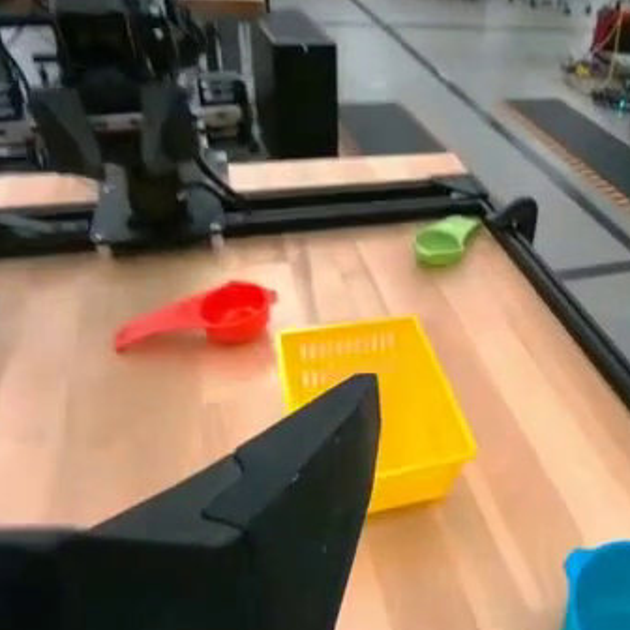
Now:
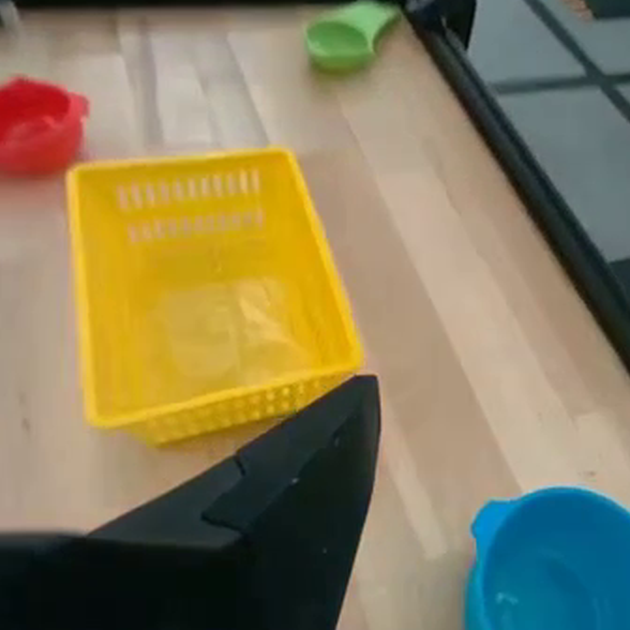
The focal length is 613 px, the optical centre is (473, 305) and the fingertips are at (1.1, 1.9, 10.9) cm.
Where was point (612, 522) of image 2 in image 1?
out of view
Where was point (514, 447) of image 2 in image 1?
[590, 527]
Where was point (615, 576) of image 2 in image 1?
out of view
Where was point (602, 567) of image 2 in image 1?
out of view
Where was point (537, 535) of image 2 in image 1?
[613, 586]
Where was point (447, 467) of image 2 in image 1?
[540, 543]
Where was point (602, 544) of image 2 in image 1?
out of view
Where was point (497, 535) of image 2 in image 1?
[581, 575]
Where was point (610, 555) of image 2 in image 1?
out of view
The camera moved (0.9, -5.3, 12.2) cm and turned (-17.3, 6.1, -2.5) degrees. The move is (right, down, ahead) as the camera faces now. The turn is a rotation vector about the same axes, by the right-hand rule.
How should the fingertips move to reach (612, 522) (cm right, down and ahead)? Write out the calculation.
Same point in image 1: out of view, so can't triangulate
Depth: about 26.9 cm
Right of the camera = (x - centre x) * depth / focal length = (612 - 473) * 26.9 / 613 = 6.1 cm
Down from the camera = (y - centre y) * depth / focal length = (522 - 305) * 26.9 / 613 = 9.5 cm
From the fingertips = (right, down, depth) - fingertips = (6.1, 9.5, 26.9) - (1.1, 1.9, 10.9) = (5.0, 7.6, 16.0) cm
Is that point where the fingertips would close? no
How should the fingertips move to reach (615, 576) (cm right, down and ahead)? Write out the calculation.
Same point in image 1: out of view, so can't triangulate
Depth: about 27.7 cm
Right of the camera = (x - centre x) * depth / focal length = (615 - 473) * 27.7 / 613 = 6.4 cm
Down from the camera = (y - centre y) * depth / focal length = (576 - 305) * 27.7 / 613 = 12.2 cm
From the fingertips = (right, down, depth) - fingertips = (6.4, 12.2, 27.7) - (1.1, 1.9, 10.9) = (5.3, 10.3, 16.8) cm
Is that point where the fingertips would close? no
